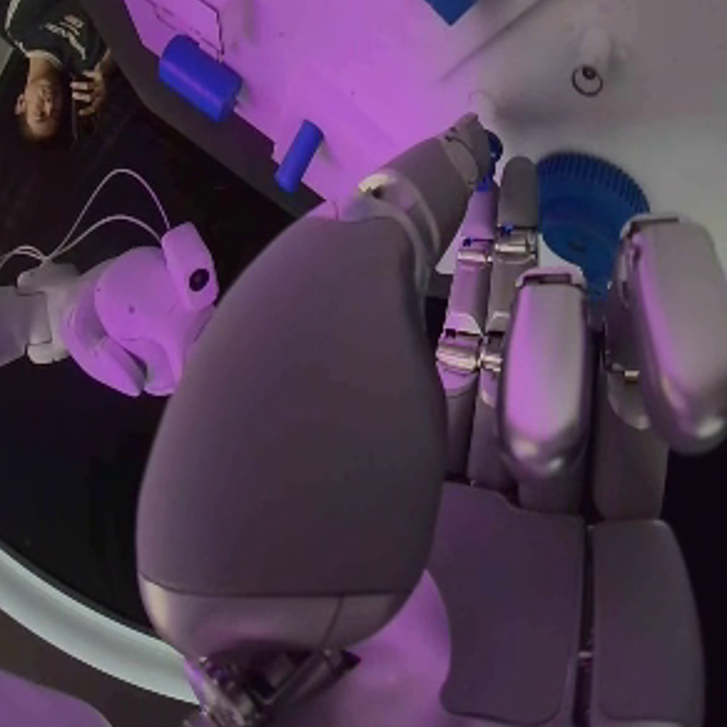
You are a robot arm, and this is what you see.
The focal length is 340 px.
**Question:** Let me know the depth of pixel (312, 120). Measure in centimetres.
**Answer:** About 20.5 centimetres

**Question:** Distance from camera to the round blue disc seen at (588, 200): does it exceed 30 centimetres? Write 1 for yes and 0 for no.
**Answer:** 0

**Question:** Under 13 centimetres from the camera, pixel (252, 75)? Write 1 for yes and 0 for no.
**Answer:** 0

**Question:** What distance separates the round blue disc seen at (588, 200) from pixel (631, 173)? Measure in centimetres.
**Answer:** About 2.1 centimetres

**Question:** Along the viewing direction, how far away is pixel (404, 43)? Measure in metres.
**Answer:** About 0.109 metres

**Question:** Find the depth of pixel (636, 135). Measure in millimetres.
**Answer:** About 83 millimetres

